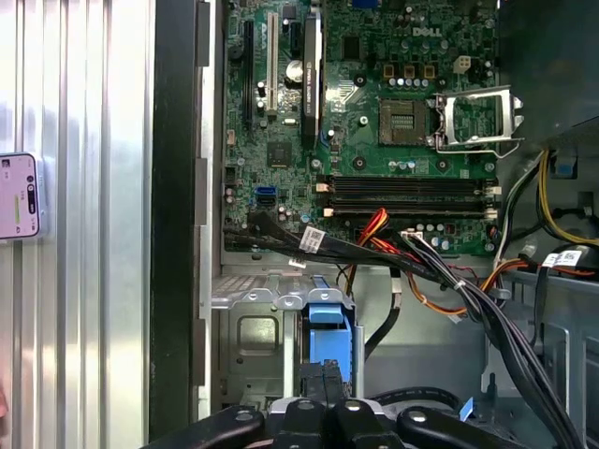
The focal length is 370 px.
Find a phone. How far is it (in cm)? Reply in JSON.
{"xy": [19, 196], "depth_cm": 32.8}
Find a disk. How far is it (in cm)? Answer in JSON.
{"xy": [327, 340], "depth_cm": 18.8}
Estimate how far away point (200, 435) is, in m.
0.093
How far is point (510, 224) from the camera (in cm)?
33.0
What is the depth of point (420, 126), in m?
0.329
